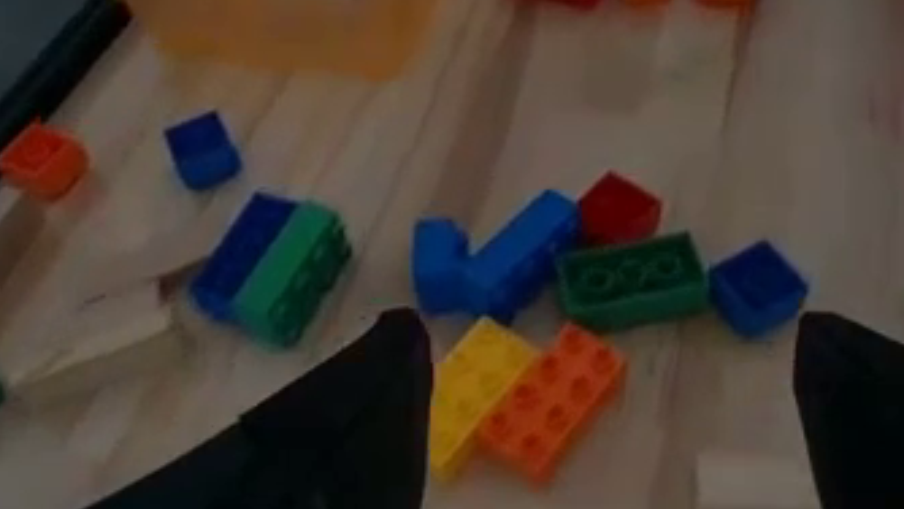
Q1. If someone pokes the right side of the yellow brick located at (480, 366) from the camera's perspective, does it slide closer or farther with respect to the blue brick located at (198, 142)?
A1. closer

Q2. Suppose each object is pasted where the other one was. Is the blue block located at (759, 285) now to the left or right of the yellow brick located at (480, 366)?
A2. left

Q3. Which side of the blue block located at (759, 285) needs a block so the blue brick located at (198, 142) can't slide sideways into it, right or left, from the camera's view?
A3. left

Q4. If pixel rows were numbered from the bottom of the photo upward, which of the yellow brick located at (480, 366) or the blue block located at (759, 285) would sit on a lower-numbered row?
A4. the yellow brick

